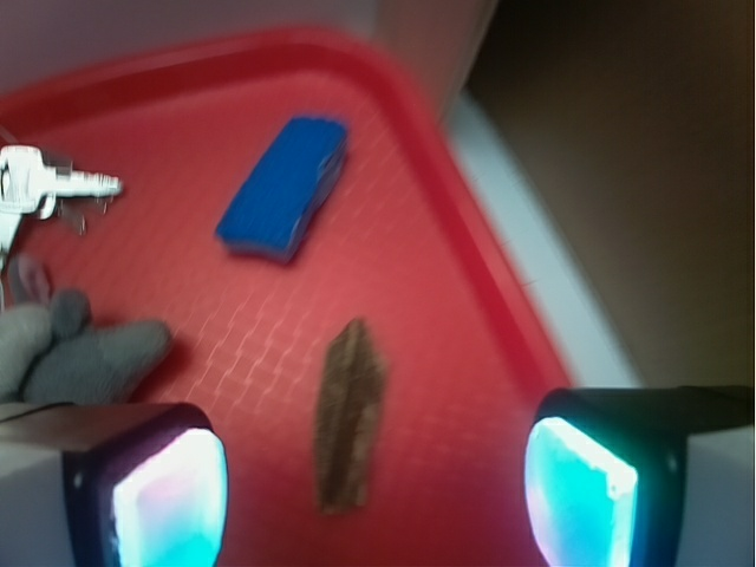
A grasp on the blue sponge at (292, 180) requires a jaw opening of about 1.2 inches.
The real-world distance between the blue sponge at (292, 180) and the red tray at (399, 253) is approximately 2.2 inches.
